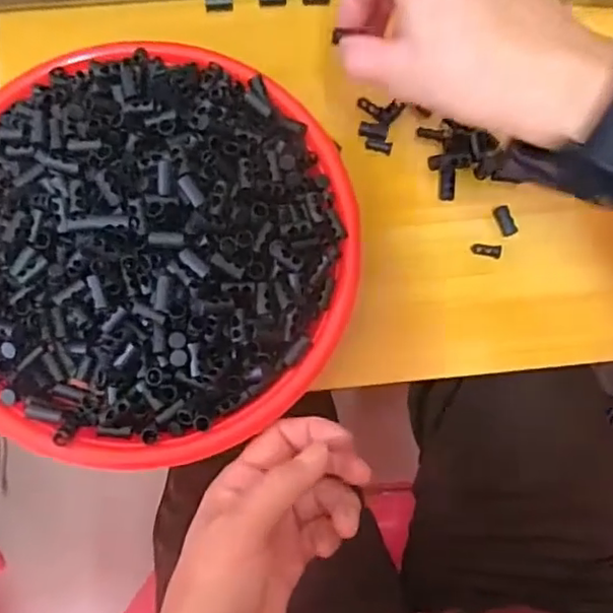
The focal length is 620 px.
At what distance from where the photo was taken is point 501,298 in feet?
1.226

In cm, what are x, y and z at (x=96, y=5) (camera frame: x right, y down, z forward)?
(-13.5, -19.3, 39.7)

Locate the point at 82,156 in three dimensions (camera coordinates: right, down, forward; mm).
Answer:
(-119, -80, 329)

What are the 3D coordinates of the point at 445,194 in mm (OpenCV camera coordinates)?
(85, -69, 387)

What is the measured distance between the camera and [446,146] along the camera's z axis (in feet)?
1.277

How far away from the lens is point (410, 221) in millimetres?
386

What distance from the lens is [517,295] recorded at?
0.373 meters

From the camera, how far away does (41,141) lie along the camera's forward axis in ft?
1.092

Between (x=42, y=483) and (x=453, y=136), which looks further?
(x=42, y=483)

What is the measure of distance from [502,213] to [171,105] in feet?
0.672

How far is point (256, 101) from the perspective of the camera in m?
0.354

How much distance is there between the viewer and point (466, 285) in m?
0.376

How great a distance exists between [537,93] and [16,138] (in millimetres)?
265

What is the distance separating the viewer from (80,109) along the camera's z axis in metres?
0.335

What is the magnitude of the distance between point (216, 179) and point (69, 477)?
647 millimetres

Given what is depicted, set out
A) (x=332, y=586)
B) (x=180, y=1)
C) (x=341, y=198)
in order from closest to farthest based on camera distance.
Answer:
(x=341, y=198) → (x=180, y=1) → (x=332, y=586)

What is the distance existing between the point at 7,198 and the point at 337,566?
353 millimetres

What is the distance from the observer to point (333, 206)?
0.352 metres

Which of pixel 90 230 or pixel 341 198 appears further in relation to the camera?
pixel 341 198

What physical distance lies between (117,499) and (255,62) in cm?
65.9

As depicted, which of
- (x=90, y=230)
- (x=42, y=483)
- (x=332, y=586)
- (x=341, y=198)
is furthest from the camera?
(x=42, y=483)

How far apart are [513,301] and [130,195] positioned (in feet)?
0.742
